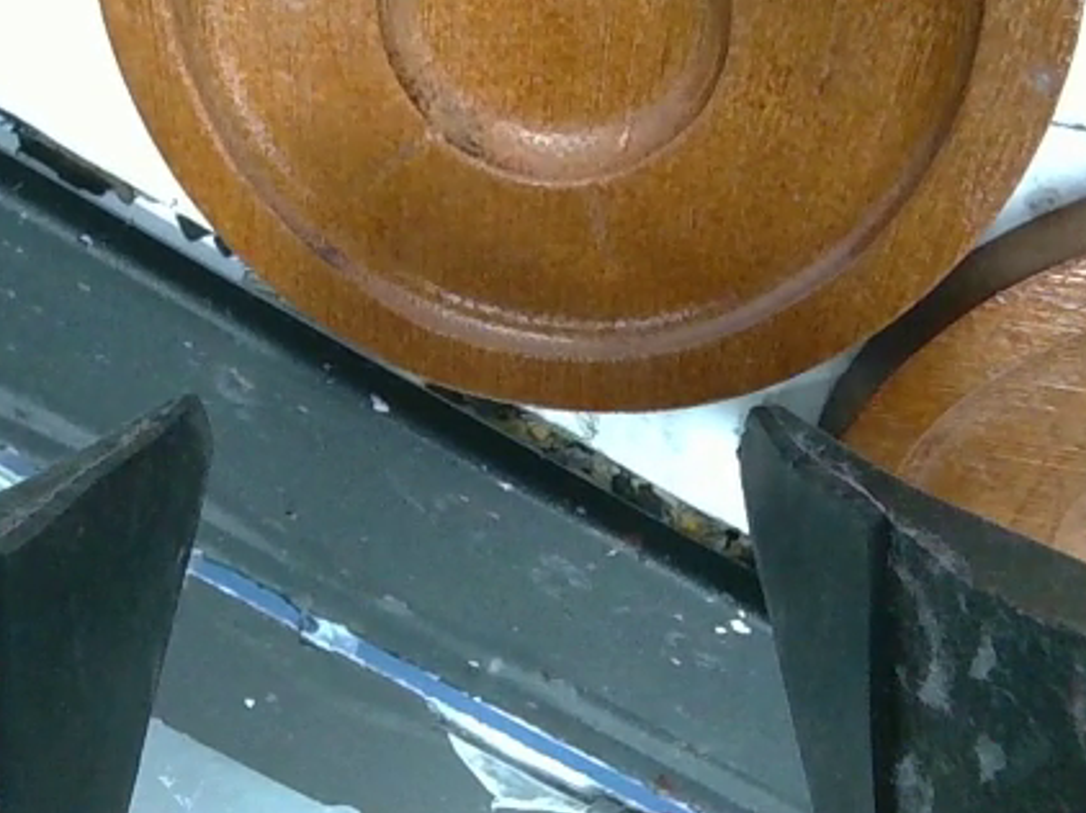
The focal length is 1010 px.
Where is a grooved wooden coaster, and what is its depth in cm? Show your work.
Pixel: (572, 21)
Edge pixels: (114, 41), (1071, 41)
Span in pixels = 1071 - 114 = 957 px
Actual span ≈ 10.8 cm
Depth = focal length × actual span / span in pixels = 1010 × 10.8 / 957 = 11.4 cm
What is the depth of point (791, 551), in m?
0.12
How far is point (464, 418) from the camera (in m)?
0.17
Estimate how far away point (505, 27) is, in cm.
11.8
